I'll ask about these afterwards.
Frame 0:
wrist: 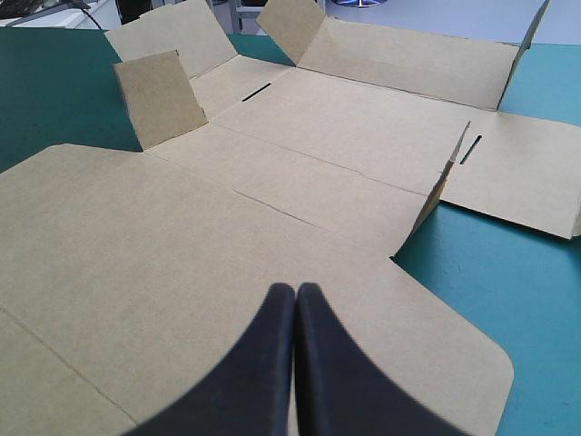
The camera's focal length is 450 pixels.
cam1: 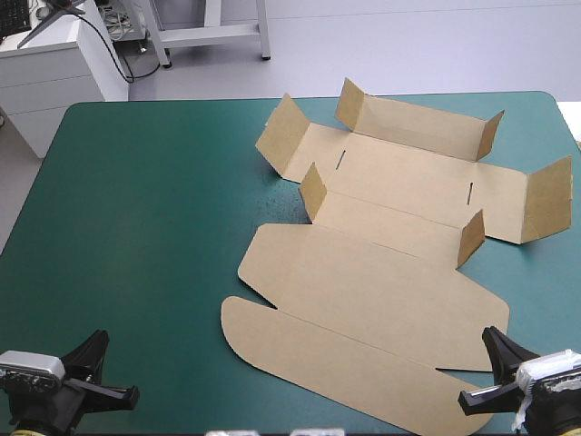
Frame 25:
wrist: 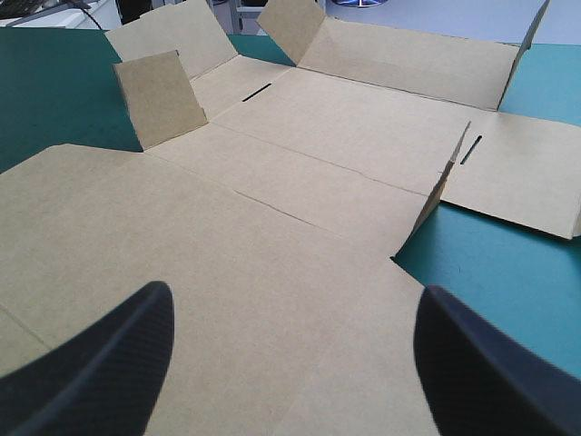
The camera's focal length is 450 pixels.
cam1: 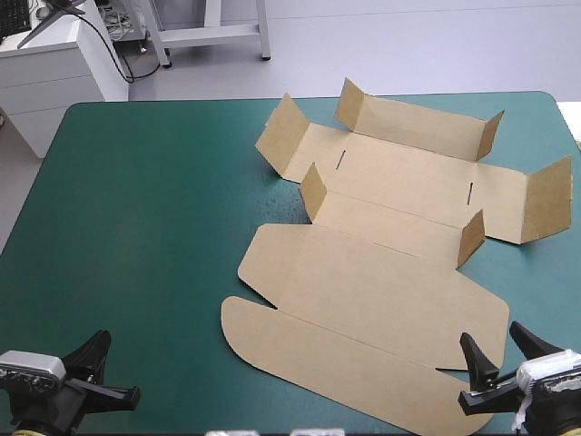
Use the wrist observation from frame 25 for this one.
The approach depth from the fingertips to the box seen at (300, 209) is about 0.27 metres.
